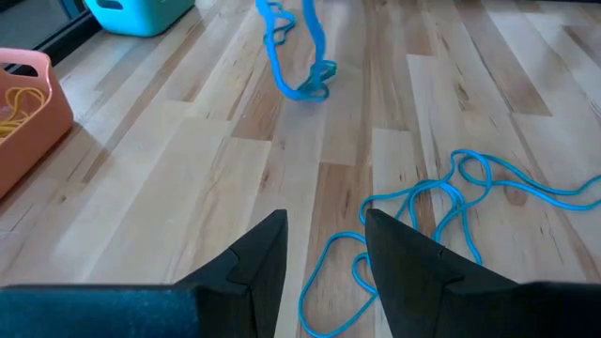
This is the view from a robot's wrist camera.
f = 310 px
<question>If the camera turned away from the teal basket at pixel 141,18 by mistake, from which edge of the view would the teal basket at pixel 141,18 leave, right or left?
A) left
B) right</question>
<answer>A</answer>
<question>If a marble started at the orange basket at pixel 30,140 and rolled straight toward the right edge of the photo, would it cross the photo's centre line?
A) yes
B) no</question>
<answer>A</answer>
